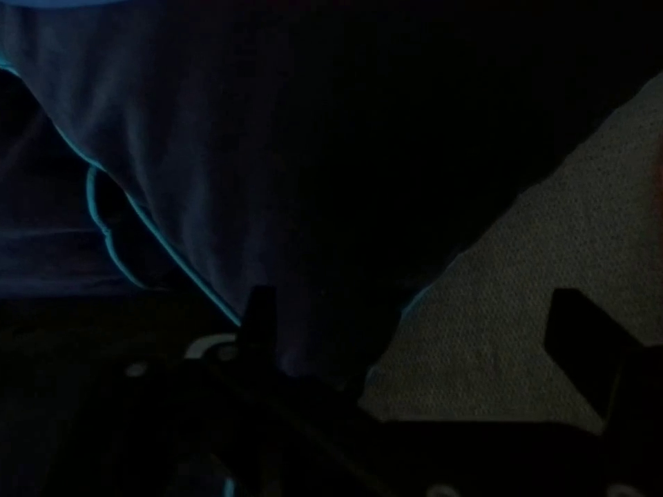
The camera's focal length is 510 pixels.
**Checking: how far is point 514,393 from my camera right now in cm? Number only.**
29.8

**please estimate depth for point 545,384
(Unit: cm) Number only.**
29.4

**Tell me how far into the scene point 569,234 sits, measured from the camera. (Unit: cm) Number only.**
29.6

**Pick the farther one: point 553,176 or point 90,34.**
point 553,176

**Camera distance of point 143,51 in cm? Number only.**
18.5

